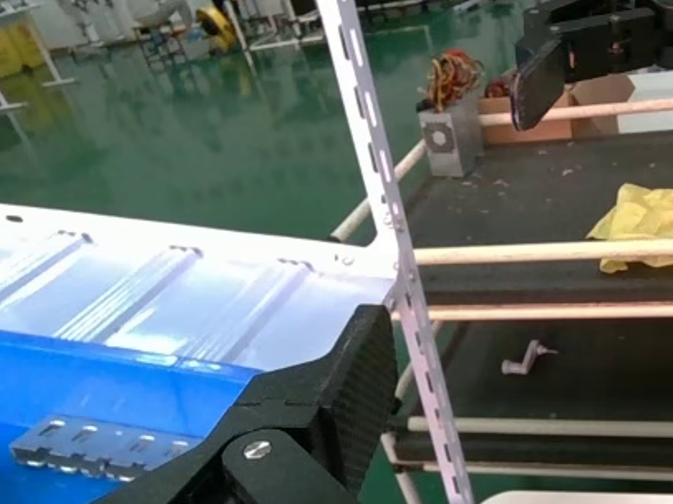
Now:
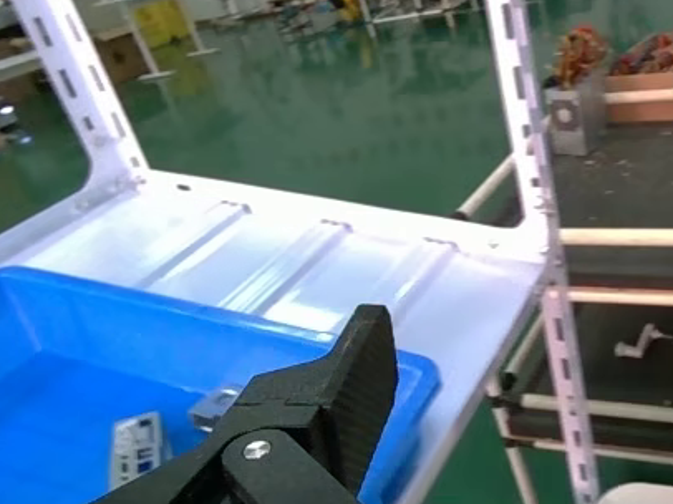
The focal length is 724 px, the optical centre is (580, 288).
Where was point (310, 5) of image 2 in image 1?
[181, 32]
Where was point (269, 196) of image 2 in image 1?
[112, 224]
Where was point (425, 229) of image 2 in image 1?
[279, 250]
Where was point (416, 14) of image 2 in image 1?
[296, 40]
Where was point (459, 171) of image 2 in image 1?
[346, 199]
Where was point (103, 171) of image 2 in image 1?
out of view
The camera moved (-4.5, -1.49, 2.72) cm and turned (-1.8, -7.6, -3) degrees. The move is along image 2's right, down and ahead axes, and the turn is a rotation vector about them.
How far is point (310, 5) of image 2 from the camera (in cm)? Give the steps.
In image 1: (181, 32)
Lens distortion: small
Without the rotation = (181, 32) rotated by (1.8, 7.6, 3) degrees = (308, 5)
Shift in x = 308 − 310 = -2 px, too small to triangulate
Depth ≈ 669.6 cm
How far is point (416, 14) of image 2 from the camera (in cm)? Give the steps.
In image 1: (296, 40)
Lens distortion: small
Without the rotation = (296, 40) rotated by (1.8, 7.6, 3) degrees = (413, 13)
Shift in x = 413 − 416 = -3 px, too small to triangulate
Depth ≈ 660.1 cm
